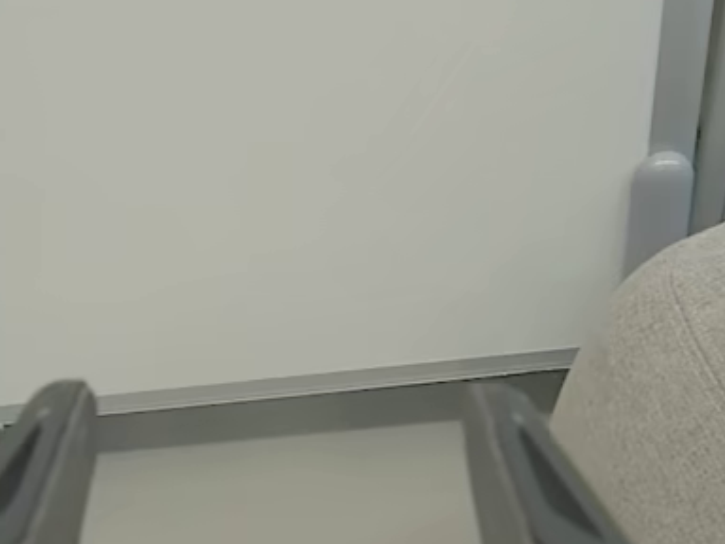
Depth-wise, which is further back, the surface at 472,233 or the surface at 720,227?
the surface at 472,233

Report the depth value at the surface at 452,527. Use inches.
around 28.3 inches

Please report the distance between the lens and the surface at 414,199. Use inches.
around 26.9 inches

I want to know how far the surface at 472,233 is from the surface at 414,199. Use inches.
around 2.0 inches

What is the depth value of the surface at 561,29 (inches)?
around 24.8 inches

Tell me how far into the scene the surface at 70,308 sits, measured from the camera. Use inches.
around 27.9 inches

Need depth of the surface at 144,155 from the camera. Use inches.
around 25.7 inches

